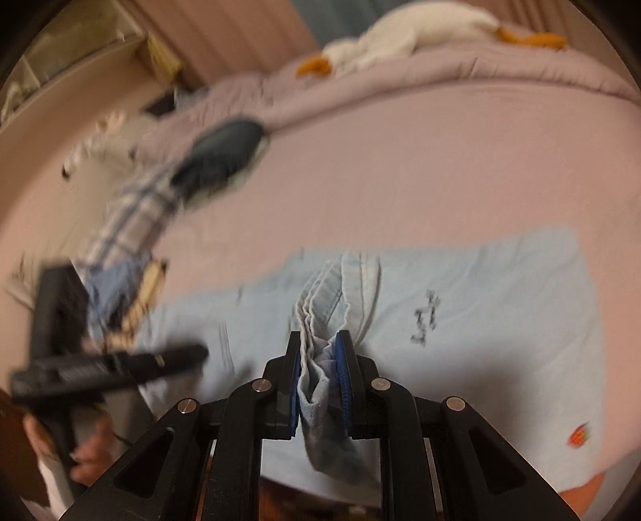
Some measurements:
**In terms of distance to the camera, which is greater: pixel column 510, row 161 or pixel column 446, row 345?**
Pixel column 510, row 161

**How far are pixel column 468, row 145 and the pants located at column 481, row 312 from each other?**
23.0 cm

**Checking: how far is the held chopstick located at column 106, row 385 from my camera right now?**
Held chopstick not found

